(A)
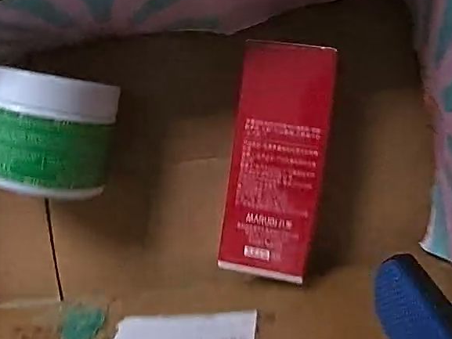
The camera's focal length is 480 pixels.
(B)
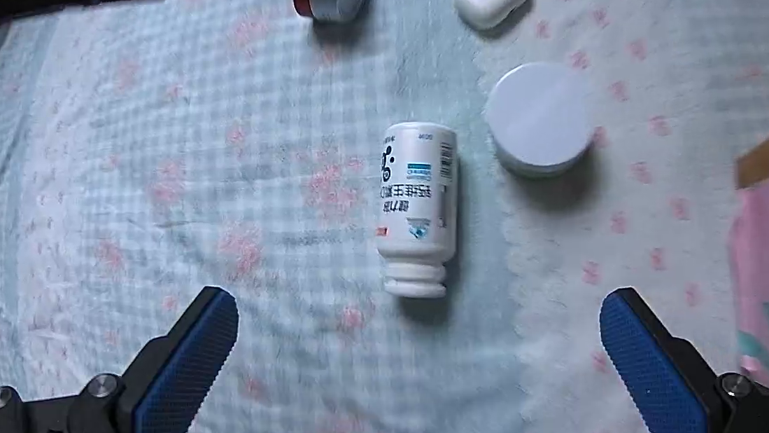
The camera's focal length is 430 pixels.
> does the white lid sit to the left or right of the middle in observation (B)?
right
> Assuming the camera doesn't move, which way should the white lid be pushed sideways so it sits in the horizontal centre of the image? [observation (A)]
right
